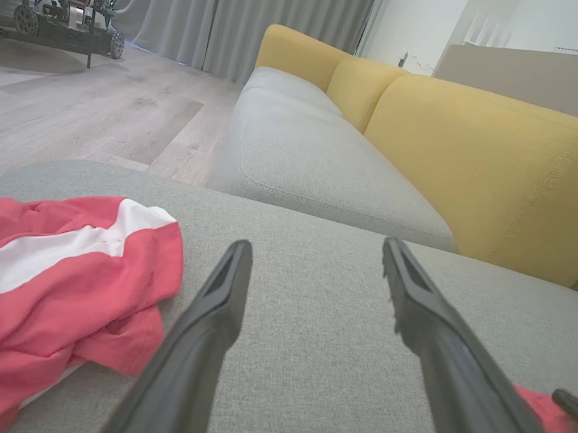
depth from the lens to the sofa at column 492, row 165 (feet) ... 2.5
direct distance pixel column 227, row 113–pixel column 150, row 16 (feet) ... 5.9
